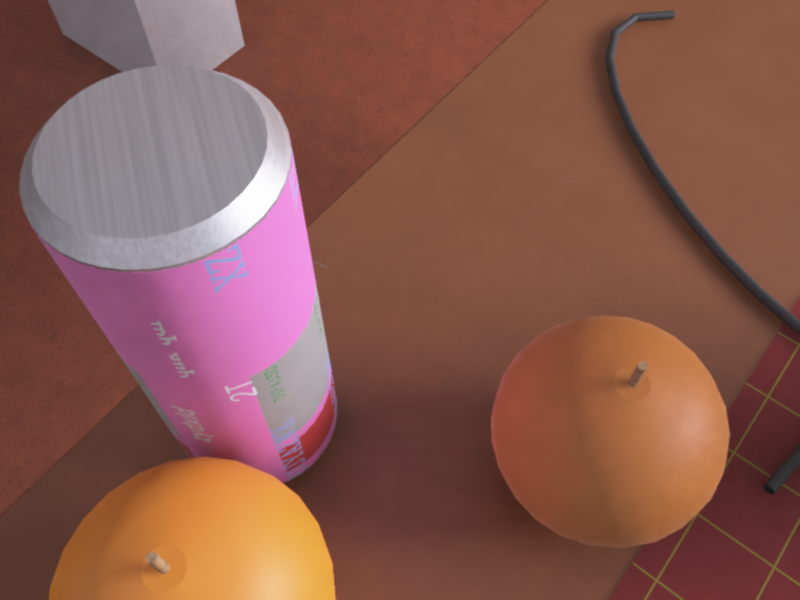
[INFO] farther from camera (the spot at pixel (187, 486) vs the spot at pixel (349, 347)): the spot at pixel (349, 347)
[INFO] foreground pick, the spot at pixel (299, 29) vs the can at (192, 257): the can at (192, 257)
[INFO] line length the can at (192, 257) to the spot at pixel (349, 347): 141 mm
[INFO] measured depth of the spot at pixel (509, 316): 283 mm
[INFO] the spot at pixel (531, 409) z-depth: 206 mm
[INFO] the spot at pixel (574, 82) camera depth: 348 mm
